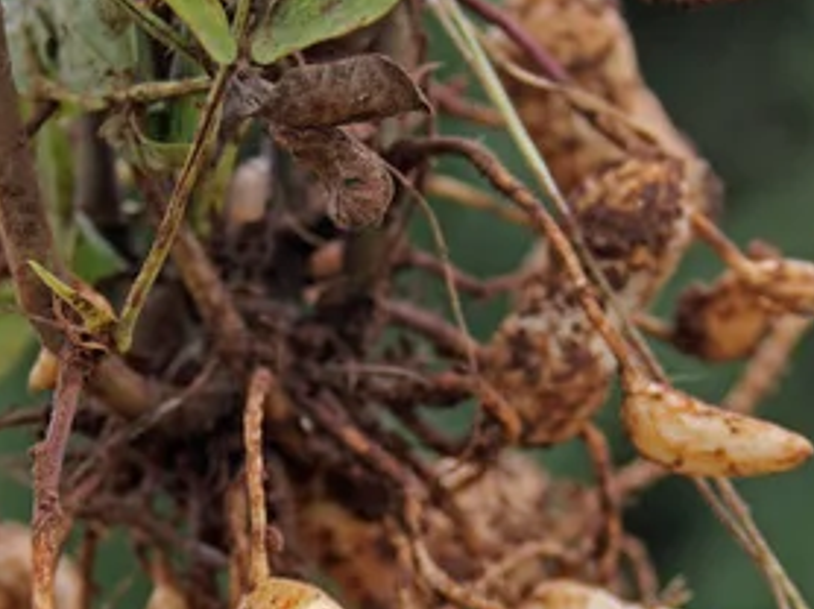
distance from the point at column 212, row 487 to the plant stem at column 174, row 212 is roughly 6.2 cm
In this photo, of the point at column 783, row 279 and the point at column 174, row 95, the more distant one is the point at column 783, row 279.
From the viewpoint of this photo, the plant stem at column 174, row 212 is 26.9 cm away.
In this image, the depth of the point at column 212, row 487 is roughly 32.8 cm.
